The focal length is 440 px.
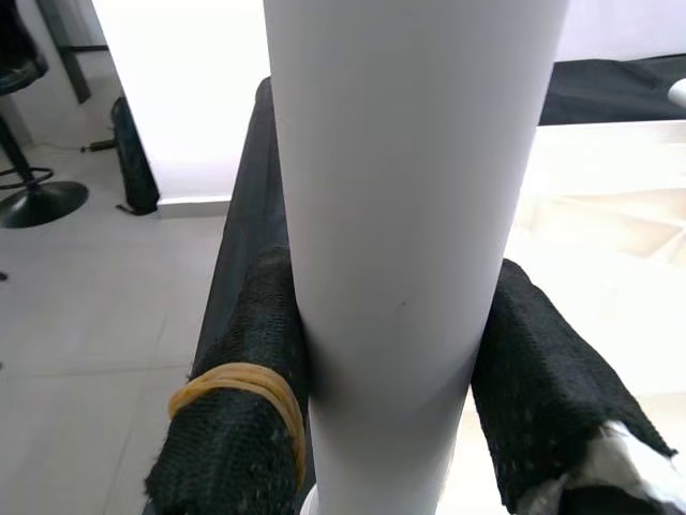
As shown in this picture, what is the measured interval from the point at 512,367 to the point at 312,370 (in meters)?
0.033

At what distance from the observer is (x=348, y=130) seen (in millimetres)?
54

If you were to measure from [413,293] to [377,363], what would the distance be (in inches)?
0.58

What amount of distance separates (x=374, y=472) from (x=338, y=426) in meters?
0.015

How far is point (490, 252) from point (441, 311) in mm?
11

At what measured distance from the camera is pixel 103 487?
2.617 ft

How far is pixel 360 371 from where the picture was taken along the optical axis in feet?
0.229

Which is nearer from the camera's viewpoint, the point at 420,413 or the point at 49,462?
the point at 420,413

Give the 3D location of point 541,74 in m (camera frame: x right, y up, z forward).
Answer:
(0.026, 0.023, 0.057)

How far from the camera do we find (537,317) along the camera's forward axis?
0.223 ft

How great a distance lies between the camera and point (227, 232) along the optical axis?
354mm

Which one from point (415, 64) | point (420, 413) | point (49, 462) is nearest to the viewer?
point (415, 64)

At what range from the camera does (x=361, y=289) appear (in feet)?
0.199

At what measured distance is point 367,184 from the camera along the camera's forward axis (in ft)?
0.179

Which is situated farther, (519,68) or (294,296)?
(294,296)

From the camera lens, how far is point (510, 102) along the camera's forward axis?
0.181 ft

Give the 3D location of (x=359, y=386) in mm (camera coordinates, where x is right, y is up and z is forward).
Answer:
(3, -23, 72)
